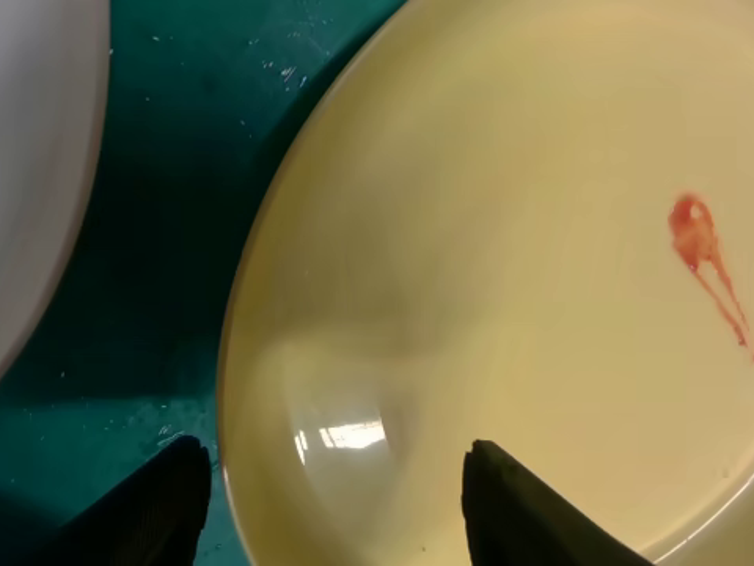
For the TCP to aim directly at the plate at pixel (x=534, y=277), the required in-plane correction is 1.8 in to the right and 0.9 in up.
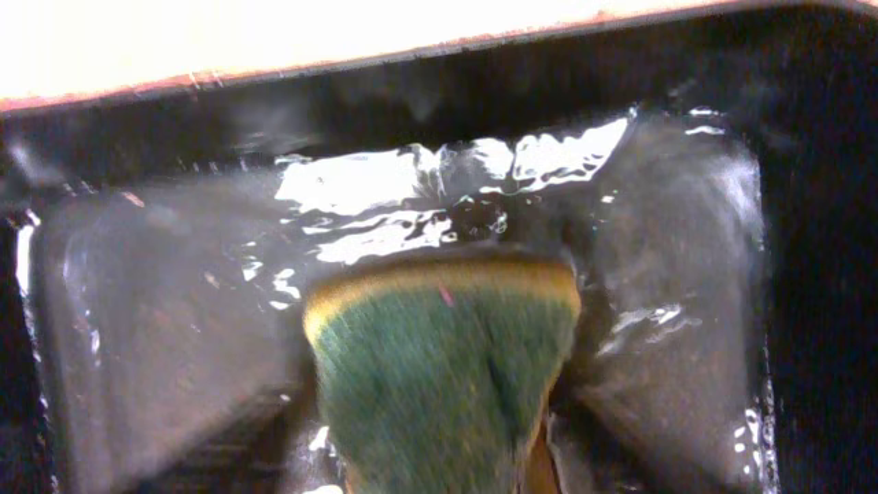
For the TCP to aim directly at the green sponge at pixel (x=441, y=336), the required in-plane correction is 0.1 in to the right and 0.7 in up.
